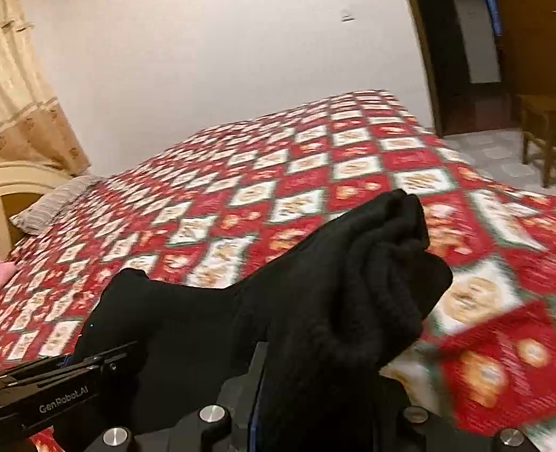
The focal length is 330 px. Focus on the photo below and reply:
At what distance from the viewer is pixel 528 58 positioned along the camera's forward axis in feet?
5.44

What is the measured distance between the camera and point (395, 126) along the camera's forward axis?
0.73m

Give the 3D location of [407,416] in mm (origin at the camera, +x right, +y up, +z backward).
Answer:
(31, -46, -65)

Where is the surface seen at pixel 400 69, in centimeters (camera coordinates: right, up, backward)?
(88.4, 121.3, -213.5)

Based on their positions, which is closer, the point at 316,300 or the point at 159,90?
the point at 316,300

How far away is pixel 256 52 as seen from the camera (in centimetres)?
214.1

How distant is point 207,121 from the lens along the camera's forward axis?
2.37 meters

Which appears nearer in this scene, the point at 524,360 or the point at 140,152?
the point at 524,360

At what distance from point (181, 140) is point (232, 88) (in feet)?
1.85

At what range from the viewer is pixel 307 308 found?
3.69 inches

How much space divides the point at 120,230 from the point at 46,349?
381mm

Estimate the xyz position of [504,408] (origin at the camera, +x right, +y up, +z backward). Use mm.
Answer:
(145, -114, -147)

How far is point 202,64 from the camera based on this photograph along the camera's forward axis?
2182 millimetres

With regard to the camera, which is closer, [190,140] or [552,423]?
[552,423]

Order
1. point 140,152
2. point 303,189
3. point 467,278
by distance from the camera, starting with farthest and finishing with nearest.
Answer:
point 140,152, point 303,189, point 467,278

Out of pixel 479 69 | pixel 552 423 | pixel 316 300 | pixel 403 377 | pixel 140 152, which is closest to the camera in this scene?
pixel 316 300

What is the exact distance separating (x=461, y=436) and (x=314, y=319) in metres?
0.05

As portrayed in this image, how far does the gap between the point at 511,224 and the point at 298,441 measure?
0.34 m

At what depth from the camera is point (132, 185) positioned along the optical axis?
1.21 meters

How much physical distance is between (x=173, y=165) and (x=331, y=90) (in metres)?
1.50

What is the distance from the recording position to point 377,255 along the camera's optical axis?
108 millimetres

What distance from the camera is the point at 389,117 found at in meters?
0.81

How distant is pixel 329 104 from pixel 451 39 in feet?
11.49
